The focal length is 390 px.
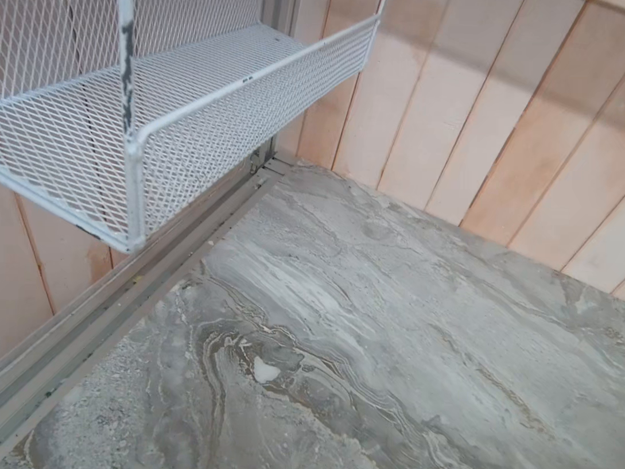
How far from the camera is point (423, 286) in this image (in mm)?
392

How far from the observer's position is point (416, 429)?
0.885 feet

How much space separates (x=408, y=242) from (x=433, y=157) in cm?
9.7

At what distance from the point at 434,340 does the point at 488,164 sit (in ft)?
0.691

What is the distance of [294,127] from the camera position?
0.490m

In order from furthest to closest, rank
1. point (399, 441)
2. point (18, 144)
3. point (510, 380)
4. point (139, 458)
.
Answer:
point (510, 380), point (399, 441), point (139, 458), point (18, 144)

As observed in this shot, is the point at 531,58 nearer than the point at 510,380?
No

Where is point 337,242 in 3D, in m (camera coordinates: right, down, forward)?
(0.026, 0.010, 0.413)

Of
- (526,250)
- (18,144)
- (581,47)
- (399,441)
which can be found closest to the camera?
(18,144)

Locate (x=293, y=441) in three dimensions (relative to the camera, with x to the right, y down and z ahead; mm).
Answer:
(-13, 129, 242)

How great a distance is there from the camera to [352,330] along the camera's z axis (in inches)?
12.86

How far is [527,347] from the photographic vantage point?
1.184 ft

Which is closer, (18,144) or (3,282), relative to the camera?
(18,144)

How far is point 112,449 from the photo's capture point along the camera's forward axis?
21.4 centimetres

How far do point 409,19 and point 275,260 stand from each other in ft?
0.851

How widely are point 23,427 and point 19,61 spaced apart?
0.624 ft

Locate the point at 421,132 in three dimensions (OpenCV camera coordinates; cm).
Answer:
(12.1, -10.3, 45.1)

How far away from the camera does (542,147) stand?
1.389ft

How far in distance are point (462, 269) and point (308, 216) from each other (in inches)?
7.06

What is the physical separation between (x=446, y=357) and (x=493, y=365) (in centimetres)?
4.4

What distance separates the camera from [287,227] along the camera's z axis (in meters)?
0.413

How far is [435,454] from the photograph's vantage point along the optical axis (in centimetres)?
25.8
